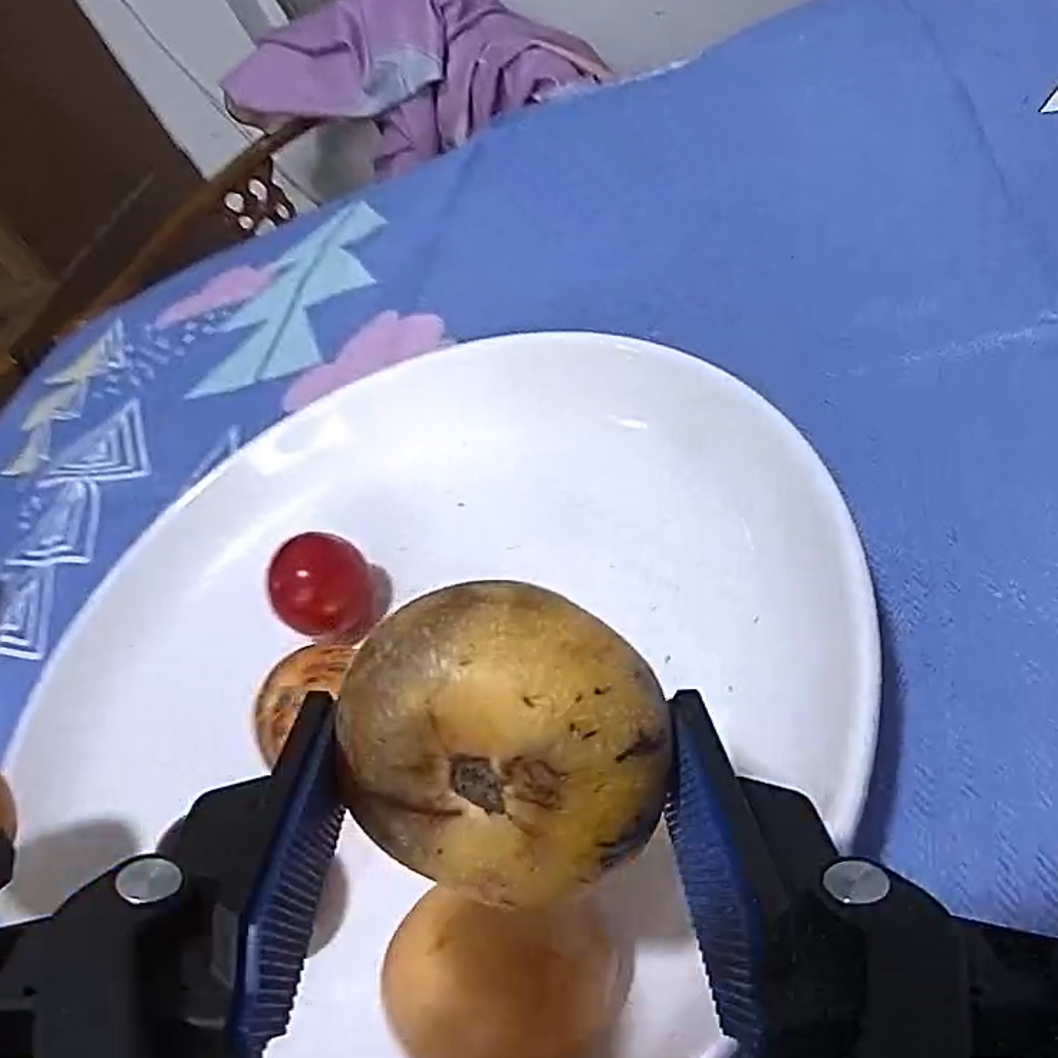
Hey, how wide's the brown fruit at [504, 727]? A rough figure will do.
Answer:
0.04 meters
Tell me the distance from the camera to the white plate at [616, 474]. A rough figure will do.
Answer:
0.24 meters
